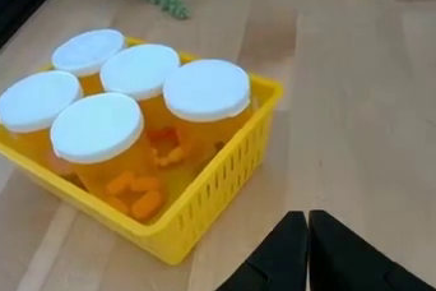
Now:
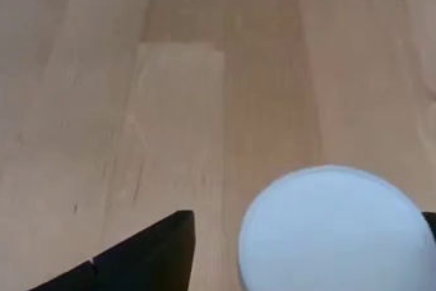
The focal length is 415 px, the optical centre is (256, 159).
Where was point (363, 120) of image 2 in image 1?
out of view
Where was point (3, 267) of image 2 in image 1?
out of view
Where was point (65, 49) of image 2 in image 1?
[422, 67]
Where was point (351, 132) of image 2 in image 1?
out of view
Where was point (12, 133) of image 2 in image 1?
[420, 118]
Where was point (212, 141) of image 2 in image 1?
out of view
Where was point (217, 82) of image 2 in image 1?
out of view
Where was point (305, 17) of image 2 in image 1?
out of view
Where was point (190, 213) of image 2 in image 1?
on the gripper
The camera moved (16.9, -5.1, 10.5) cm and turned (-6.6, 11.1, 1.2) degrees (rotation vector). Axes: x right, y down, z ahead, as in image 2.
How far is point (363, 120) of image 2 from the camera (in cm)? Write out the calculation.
Same point in image 1: out of view, so can't triangulate
Depth ~ 20.4 cm
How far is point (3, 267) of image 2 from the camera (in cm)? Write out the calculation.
Same point in image 1: out of view, so can't triangulate
Depth ~ 15.3 cm
